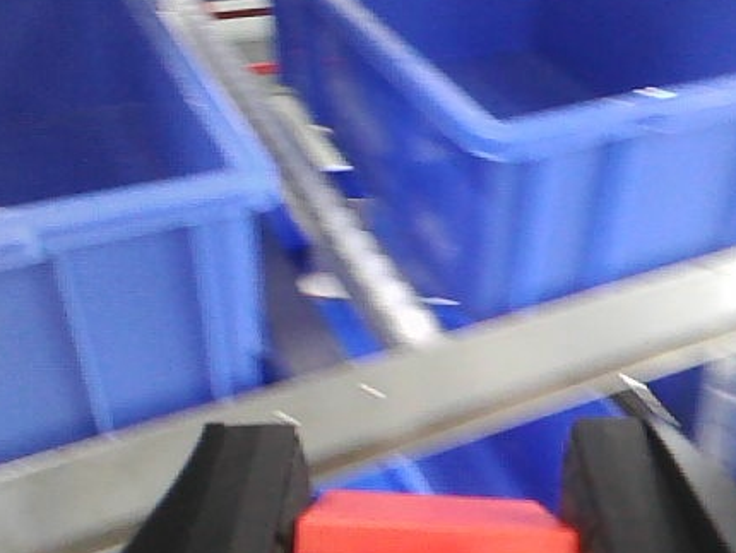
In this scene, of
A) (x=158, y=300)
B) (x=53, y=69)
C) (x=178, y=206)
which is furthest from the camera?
(x=53, y=69)

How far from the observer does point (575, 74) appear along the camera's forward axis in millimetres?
953

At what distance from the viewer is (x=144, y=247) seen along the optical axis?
0.452 metres

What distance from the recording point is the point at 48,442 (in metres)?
0.499

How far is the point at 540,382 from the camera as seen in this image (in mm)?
633

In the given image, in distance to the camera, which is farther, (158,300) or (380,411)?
(380,411)

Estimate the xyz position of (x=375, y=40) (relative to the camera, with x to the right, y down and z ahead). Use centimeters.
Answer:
(0.6, -17.7, 62.8)

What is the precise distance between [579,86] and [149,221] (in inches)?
24.91

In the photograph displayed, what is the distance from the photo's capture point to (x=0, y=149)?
0.847 meters

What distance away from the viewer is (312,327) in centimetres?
59.8

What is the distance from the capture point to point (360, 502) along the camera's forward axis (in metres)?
0.108

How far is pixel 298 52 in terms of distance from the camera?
82.1 cm

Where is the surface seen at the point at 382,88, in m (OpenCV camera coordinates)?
(0.011, -0.146, 0.649)

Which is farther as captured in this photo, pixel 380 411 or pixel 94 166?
pixel 94 166

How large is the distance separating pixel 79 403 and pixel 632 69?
63.4 centimetres

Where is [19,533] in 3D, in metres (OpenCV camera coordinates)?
(-0.199, 0.148, 0.512)

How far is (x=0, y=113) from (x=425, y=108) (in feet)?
1.539

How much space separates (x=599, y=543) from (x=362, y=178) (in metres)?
0.673

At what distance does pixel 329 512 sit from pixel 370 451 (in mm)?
497

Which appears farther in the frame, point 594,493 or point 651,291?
point 651,291

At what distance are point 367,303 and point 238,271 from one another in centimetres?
17.1

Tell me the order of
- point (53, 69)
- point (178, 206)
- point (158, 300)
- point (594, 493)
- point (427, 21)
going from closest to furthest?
point (594, 493) → point (178, 206) → point (158, 300) → point (53, 69) → point (427, 21)

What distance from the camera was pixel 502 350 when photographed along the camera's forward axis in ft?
1.975
